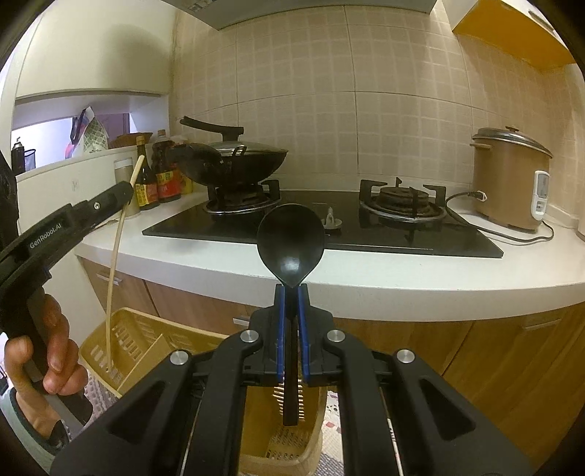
delta depth pixel (210,162) vs the black spoon at (291,245)? Use centimeters. 31.0 cm.
I want to know how far the yellow plastic basket at (139,341) is from the camera. Use centimeters. 16.3 cm.
Looking at this photo, what's the depth of the white counter at (402,278)? Use centimeters. 24.5 cm.
Any idea how far the yellow plastic basket at (139,341) is from the white counter at (402,278)? Use centimeters. 29.7 cm.
Could you estimate how far pixel (258,127) is from the camera? Use centimeters. 79.9 cm.
Estimate the camera's range to pixel (340,52). Use centimeters. 59.8 cm.
